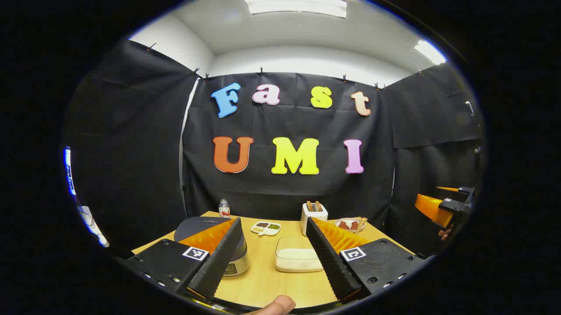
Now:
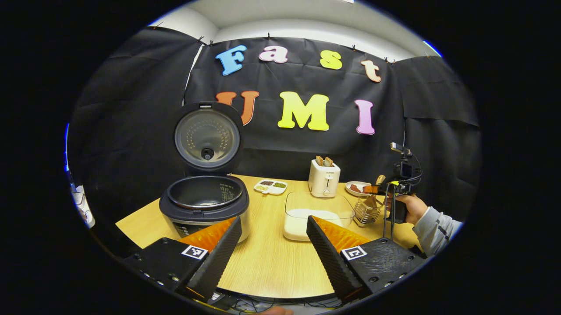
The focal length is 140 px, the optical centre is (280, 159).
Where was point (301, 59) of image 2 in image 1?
[293, 100]
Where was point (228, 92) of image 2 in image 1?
[224, 137]
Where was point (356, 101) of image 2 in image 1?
[345, 142]
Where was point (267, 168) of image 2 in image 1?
[263, 210]
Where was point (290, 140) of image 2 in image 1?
[283, 184]
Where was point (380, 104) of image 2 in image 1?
[369, 139]
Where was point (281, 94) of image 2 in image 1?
[274, 140]
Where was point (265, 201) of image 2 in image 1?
[261, 241]
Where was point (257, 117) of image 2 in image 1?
[252, 164]
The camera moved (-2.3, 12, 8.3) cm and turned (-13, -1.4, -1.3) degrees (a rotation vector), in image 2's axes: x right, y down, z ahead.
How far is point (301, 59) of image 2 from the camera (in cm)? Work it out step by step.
In image 1: (293, 100)
Lens distortion: too large to triangulate
Depth ≈ 78.1 cm
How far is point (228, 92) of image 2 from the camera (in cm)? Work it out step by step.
In image 1: (224, 137)
Lens distortion: too large to triangulate
Depth ≈ 84.3 cm
